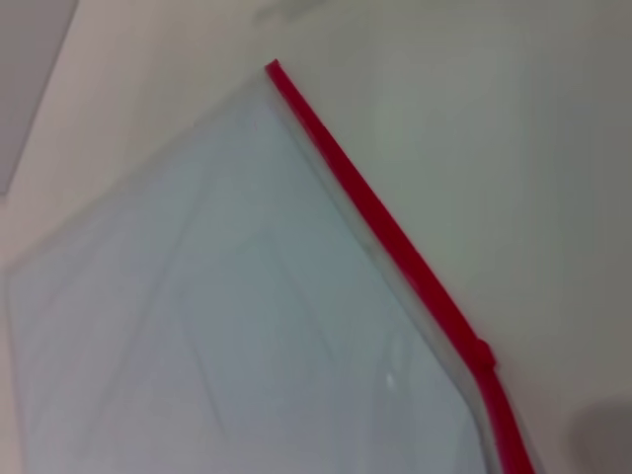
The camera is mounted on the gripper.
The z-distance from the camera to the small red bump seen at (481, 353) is 230 millimetres.
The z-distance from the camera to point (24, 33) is 508 millimetres.
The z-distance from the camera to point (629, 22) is 254 millimetres.
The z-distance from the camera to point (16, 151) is 483 millimetres.
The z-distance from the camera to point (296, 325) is 279 millimetres.
